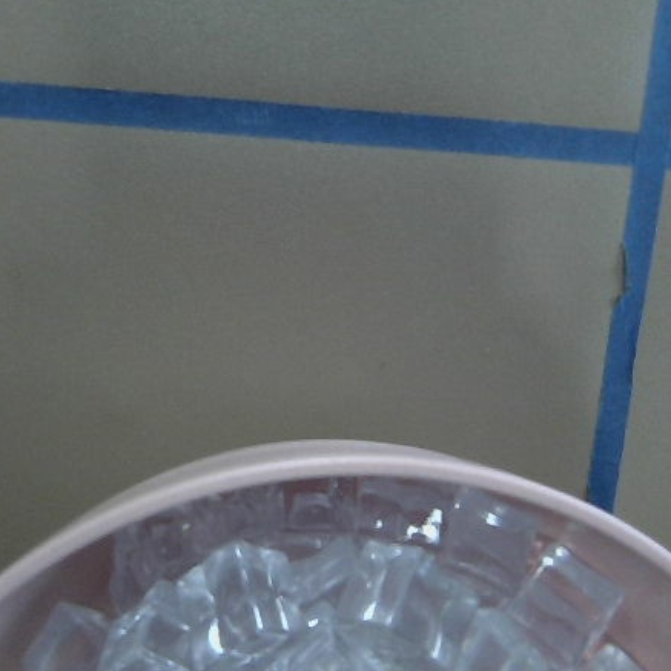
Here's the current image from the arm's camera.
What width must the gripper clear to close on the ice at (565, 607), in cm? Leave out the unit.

2

